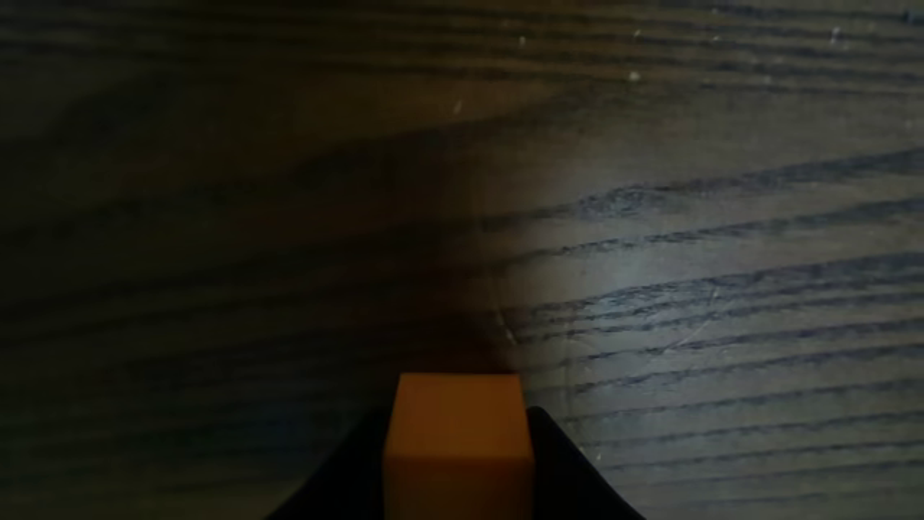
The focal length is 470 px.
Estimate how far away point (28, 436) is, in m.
0.103
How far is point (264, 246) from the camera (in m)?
0.093
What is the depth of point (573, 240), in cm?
9.5
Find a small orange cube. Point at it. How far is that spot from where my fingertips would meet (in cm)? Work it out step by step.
Where the fingertips would meet: pixel (452, 434), depth ≈ 9.6 cm
Small orange cube: pixel (459, 464), depth ≈ 7.9 cm
Forward = object depth - fingertip depth = 7.9 - 9.6 = -1.7 cm
Right of the fingertips ≈ 0.1 cm
Down from the fingertips ≈ -0.1 cm
Total distance = √(forward² + right² + down²) = √((-1.7)² + 0.1² + (-0.1)²) = 1.7 cm
